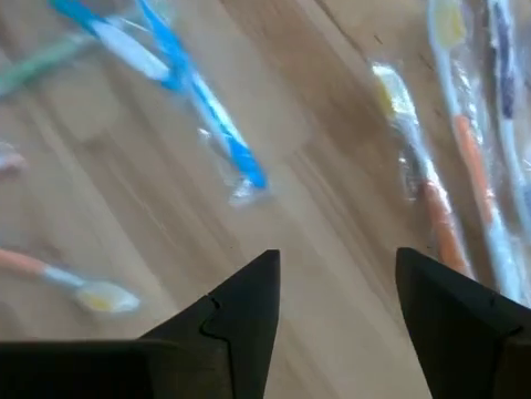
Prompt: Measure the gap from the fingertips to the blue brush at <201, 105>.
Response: 14.9 centimeters

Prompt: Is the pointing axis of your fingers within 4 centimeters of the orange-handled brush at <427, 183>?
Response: No

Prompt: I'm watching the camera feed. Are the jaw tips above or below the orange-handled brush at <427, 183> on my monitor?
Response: Below

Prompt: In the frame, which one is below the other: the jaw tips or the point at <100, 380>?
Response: The point at <100, 380>

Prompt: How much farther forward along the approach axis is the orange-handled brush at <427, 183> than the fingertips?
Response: 9.2 centimeters

